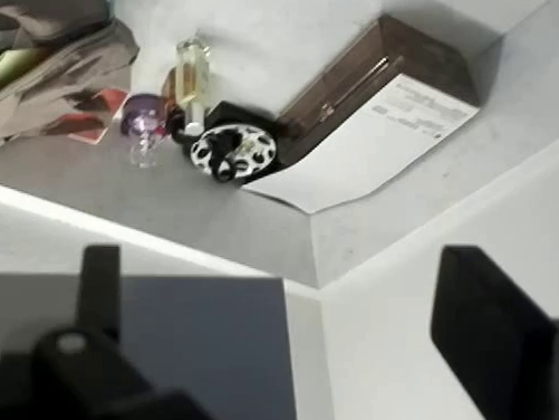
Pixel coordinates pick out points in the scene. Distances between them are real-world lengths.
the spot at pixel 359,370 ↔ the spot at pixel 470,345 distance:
0.803 m
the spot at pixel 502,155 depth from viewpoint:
0.866 m
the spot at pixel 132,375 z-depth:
0.112 m
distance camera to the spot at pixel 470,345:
0.159 m
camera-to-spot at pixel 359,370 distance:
0.945 m
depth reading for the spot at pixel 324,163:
0.950 m
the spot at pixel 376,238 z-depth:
0.976 m
